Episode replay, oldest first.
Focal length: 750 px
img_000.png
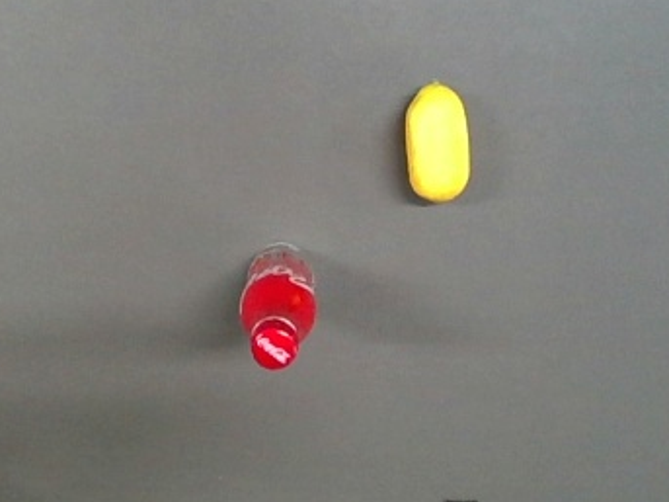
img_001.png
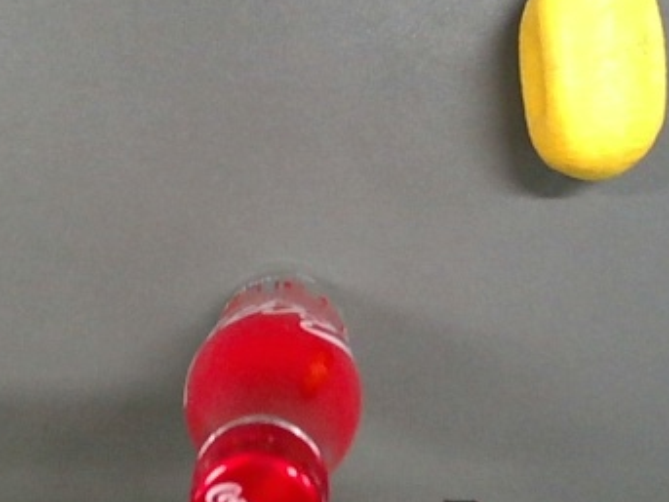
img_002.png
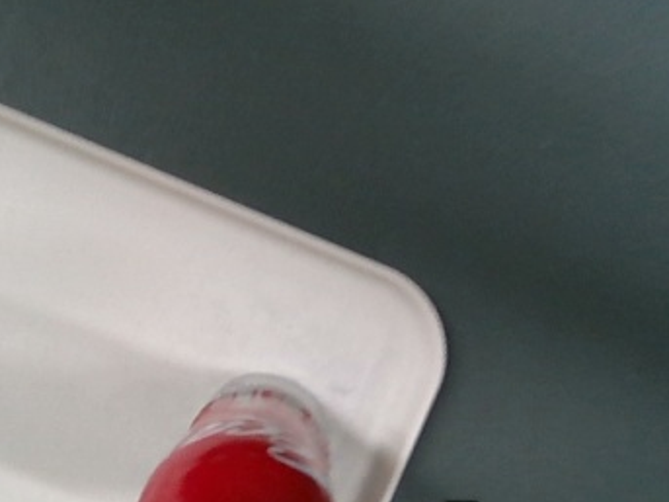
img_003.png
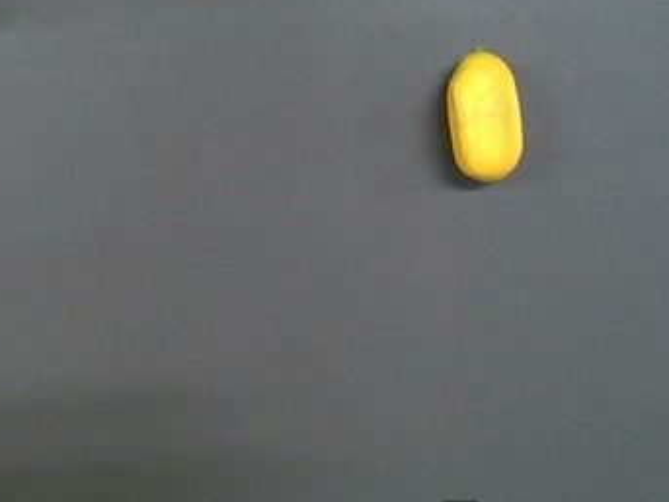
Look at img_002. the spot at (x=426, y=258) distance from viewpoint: 300 millimeters
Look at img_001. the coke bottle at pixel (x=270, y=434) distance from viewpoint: 170 millimeters
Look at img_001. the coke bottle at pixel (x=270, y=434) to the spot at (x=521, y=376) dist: 194 millimeters
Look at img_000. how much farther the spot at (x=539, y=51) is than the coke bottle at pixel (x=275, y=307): 108 millimeters
